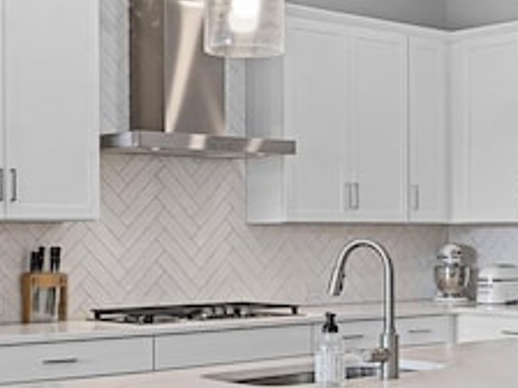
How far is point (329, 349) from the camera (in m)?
3.000
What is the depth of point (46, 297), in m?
5.090
